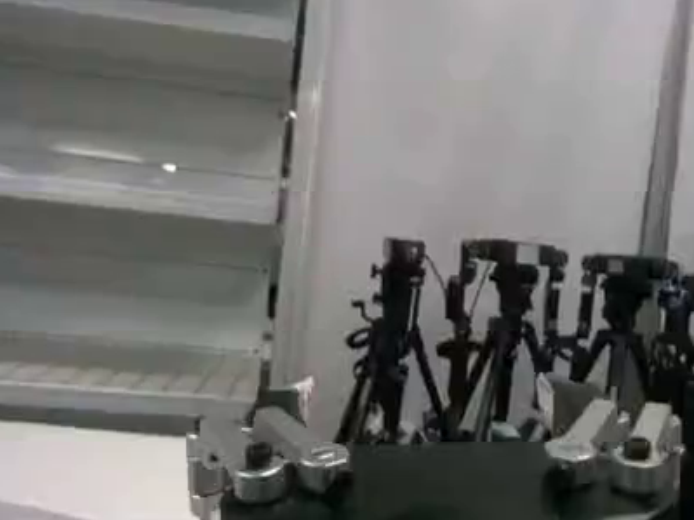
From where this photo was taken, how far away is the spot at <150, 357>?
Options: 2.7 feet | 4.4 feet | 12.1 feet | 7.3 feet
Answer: 4.4 feet
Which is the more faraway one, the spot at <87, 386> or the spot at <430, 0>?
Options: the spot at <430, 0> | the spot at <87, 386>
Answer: the spot at <430, 0>
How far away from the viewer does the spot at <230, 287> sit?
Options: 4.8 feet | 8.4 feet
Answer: 4.8 feet
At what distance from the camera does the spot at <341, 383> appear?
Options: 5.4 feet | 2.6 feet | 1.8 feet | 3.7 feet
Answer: 5.4 feet
